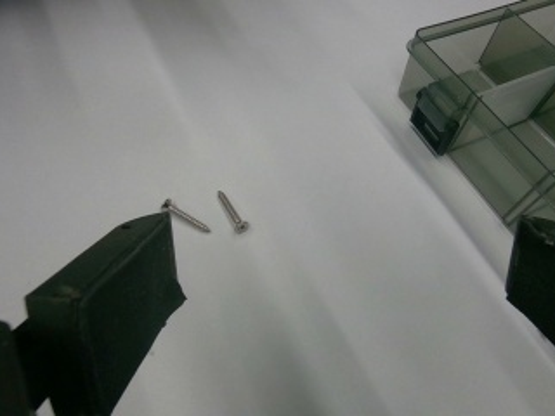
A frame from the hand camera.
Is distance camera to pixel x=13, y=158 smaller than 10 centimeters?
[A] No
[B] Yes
A
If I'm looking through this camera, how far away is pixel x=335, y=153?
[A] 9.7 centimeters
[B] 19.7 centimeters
B
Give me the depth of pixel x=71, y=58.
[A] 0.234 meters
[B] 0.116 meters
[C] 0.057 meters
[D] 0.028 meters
A
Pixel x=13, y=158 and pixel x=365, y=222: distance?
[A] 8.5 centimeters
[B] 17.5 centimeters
B
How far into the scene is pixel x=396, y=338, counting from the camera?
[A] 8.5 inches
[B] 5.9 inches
B
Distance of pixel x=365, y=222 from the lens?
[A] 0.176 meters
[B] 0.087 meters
A
